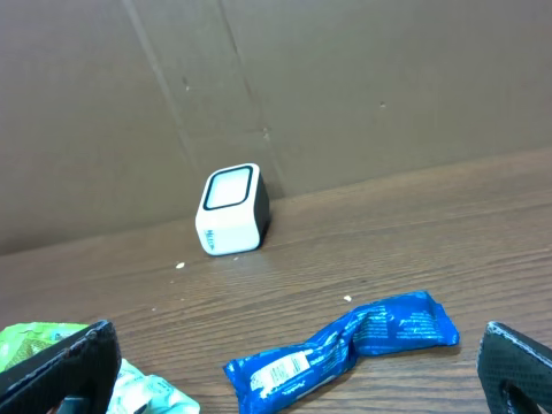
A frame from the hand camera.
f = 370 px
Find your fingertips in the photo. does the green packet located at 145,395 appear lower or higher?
Lower.
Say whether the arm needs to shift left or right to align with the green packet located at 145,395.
Left.
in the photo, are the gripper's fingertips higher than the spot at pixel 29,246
No.
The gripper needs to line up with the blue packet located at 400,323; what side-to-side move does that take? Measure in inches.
Right: 3.2 inches.
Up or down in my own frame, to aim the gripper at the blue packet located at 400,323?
Down.
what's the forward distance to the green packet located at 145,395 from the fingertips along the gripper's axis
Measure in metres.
0.121 metres.
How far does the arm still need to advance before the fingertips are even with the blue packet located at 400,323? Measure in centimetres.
16.1 centimetres.
